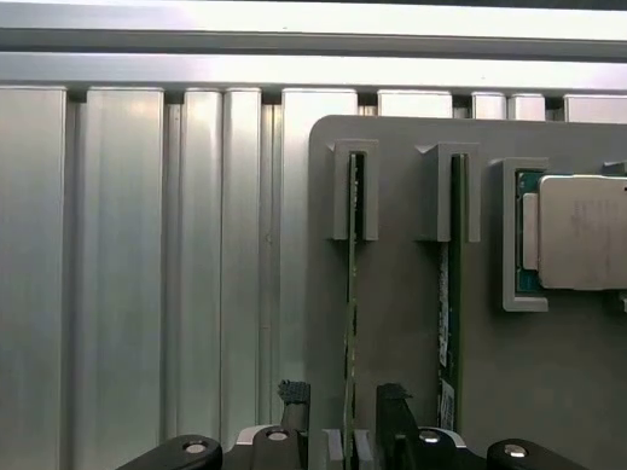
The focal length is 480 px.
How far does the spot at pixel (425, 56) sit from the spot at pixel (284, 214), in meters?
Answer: 0.091 meters
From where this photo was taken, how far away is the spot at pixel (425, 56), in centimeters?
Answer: 20.1 centimeters
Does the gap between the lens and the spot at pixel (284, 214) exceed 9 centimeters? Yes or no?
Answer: yes
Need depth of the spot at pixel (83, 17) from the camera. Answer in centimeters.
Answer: 19.2 centimeters
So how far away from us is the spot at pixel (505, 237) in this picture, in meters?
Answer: 0.178 meters
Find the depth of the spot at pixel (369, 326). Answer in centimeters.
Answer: 18.6 centimeters
